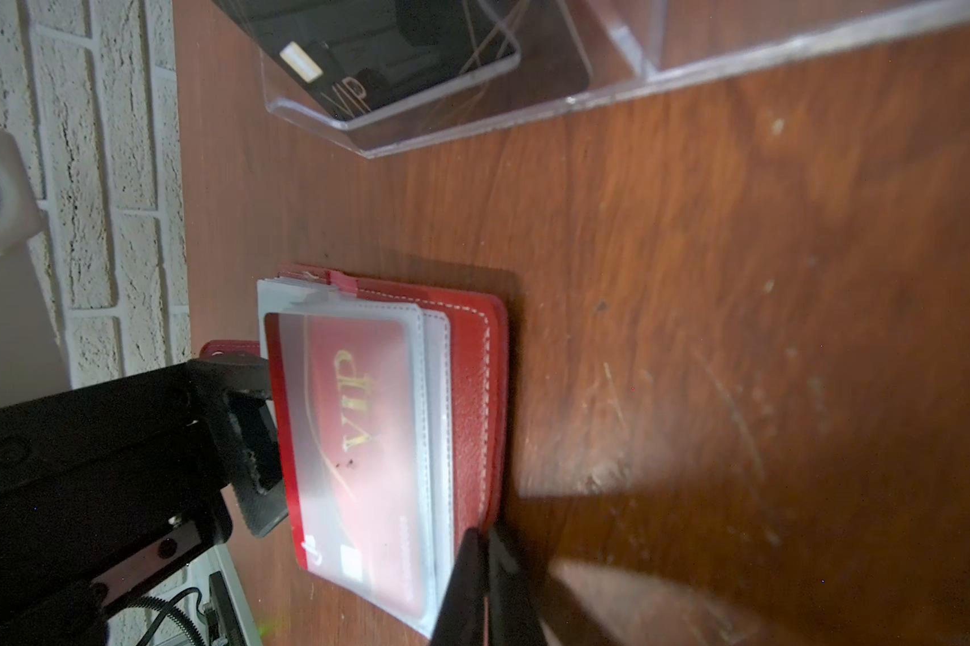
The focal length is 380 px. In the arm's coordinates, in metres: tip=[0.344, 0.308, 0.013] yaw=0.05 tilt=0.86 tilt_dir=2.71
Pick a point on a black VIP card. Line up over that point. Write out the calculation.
Black VIP card: at (370, 55)
Going straight down, the gripper lands at: (497, 536)
Error right in the image ≈ -0.017 m
Error up in the image ≈ 0.107 m
Image right, in the arm's axes = (cos(yaw), sin(yaw)) = (cos(0.05), sin(0.05)) = (0.999, 0.050)
Image up, in the arm's axes = (-sin(yaw), cos(yaw)) = (-0.050, 0.999)
Move = error right · image right + error up · image up = -0.017 · (0.999, 0.050) + 0.107 · (-0.050, 0.999) = (-0.022, 0.106) m
Target = tip + move = (0.344, 0.308) + (-0.022, 0.106) = (0.322, 0.414) m
Length of the move = √((-0.022)² + 0.106²) = 0.108 m
Already lined up (within 0.02 m)? 0.108 ≥ 0.02, so no
